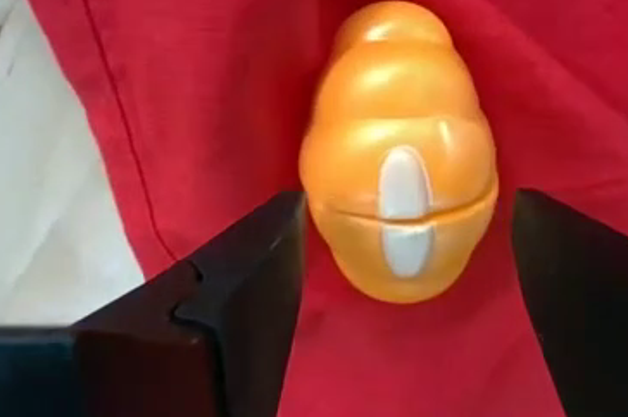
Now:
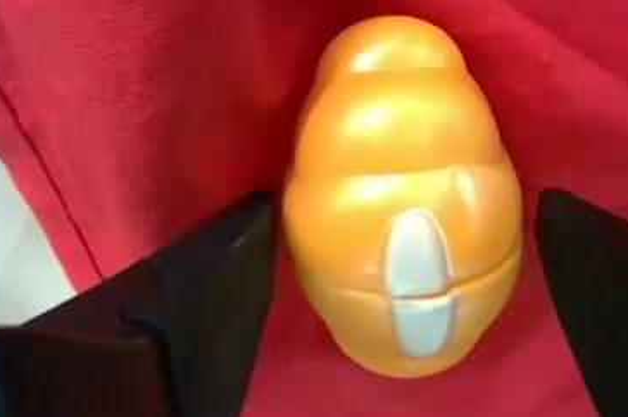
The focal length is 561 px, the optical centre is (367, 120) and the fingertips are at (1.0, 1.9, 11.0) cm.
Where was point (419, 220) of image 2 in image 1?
[406, 155]
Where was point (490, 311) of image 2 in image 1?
[464, 248]
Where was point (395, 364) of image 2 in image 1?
[384, 287]
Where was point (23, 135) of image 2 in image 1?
[110, 82]
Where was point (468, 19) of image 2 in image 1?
[470, 23]
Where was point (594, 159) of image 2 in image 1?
[559, 147]
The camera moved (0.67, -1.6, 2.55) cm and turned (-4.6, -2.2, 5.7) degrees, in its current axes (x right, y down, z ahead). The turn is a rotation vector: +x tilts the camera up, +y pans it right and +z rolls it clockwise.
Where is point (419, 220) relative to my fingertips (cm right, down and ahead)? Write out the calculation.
Match in image 1: (406, 155)
Lens distortion: small
Corrected for the turn = (406, 155) rotated by (4.6, 2.2, -5.7) degrees = (429, 105)
Shift in y = 105 - 220 = -115 px
Pixels from centre = 105 - 120 = -15 px
Depth = (focal length × move down - pixels from centre × move ahead) / shift = (561 × (-1.6) - (-15) × 2.55) / (-115) = (-897.6 - (-38.25)) / (-115) = -859.35 / (-115) = 7.5 cm
Right of the camera = (x - centre x) × depth / focal length = (419 - 367) × 7.5 / 561 = 0.7 cm
Down from the camera = (y - centre y) × depth / focal length = (220 - 120) × 7.5 / 561 = 1.3 cm
From the fingertips = (right, down, depth) - fingertips = (0.7, 1.3, 7.5) - (1.0, 1.9, 11.0) = (-0.3, -0.6, -3.5) cm
Between the fingers? maybe
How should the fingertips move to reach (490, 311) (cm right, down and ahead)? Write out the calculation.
Match in image 1: (464, 248)
Lens distortion: small
Corrected for the turn = (464, 248) rotated by (4.6, 2.2, -5.7) degrees = (495, 191)
Shift in y = 191 - 311 = -120 px
Pixels from centre = 191 - 120 = 71 px
Depth = (focal length × move down - pixels from centre × move ahead) / shift = (561 × (-1.6) - 71 × 2.55) / (-120) = (-897.6 - 181.05) / (-120) = -1078.65 / (-120) = 9.0 cm
Right of the camera = (x - centre x) × depth / focal length = (490 - 367) × 9.0 / 561 = 2.0 cm
Down from the camera = (y - centre y) × depth / focal length = (311 - 120) × 9.0 / 561 = 3.1 cm
From the fingertips = (right, down, depth) - fingertips = (2.0, 3.1, 9.0) - (1.0, 1.9, 11.0) = (1.0, 1.2, -2.0) cm
Between the fingers? yes
